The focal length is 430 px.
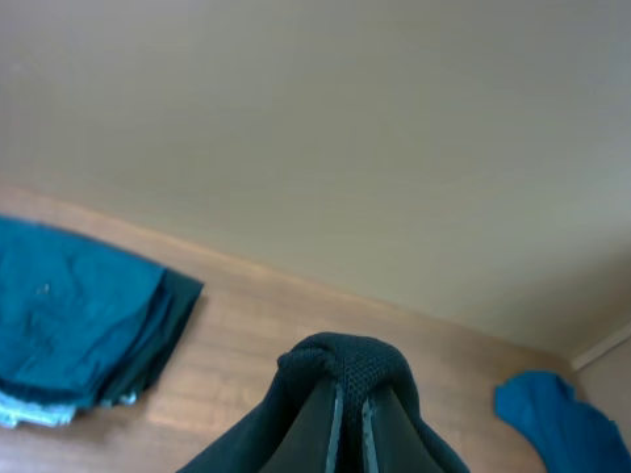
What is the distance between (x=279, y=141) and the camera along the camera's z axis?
738 mm

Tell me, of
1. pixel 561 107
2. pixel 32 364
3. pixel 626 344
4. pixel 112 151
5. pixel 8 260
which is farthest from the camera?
pixel 626 344

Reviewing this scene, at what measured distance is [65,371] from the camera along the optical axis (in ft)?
1.779

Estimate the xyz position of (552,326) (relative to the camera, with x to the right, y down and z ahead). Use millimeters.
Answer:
(610, 232, 1037)

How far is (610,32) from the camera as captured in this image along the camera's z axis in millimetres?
578

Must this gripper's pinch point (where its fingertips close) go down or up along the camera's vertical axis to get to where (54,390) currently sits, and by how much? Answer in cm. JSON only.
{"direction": "down", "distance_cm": 14.8}

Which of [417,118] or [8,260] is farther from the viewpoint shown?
[417,118]

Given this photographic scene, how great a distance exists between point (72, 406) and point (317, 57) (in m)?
0.565

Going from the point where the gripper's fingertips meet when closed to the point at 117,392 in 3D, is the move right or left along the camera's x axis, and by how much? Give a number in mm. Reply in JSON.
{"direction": "left", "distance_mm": 265}

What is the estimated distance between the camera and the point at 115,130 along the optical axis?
747 mm

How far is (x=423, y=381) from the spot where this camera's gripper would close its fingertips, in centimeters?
85.2

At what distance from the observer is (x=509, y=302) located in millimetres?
987

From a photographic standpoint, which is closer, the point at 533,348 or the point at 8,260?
the point at 8,260

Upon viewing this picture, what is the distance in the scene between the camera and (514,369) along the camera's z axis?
3.315 ft

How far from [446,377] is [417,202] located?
39.5 cm

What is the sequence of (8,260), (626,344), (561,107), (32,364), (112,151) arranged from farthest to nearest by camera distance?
(626,344) > (112,151) > (561,107) > (8,260) > (32,364)

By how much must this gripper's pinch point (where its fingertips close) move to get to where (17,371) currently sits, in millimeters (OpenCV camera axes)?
(-349, 121, 427)

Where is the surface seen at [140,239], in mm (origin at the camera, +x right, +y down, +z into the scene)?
(-337, 6, 863)

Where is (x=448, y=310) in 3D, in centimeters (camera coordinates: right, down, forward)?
(32.6, 18.1, 101.3)

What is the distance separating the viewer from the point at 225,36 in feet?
2.066

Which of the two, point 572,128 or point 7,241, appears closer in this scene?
point 7,241

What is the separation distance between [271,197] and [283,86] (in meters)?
0.219

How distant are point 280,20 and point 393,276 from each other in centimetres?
56.3

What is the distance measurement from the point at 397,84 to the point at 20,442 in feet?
2.290

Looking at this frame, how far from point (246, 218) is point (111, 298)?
30.2 cm

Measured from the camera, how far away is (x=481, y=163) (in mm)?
739

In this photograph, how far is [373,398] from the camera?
0.247 feet
